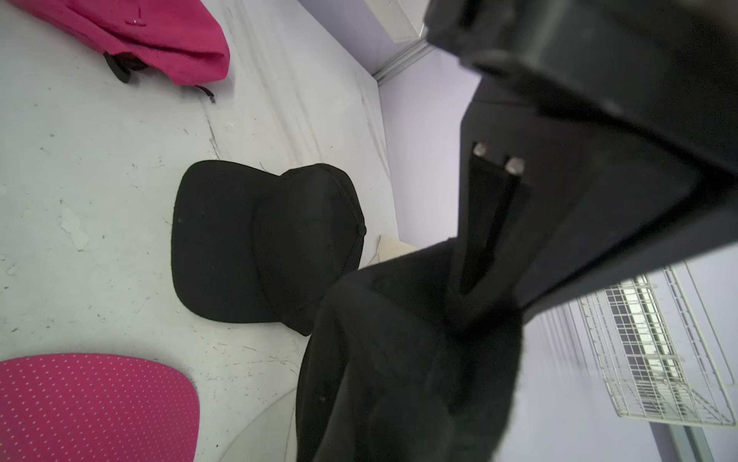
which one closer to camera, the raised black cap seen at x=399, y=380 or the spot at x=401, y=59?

The raised black cap seen at x=399, y=380.

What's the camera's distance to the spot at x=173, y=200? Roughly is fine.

274 millimeters.

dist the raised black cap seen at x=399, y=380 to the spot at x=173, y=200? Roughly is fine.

299 millimeters.

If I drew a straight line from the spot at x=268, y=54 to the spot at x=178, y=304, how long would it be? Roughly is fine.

389 millimeters.

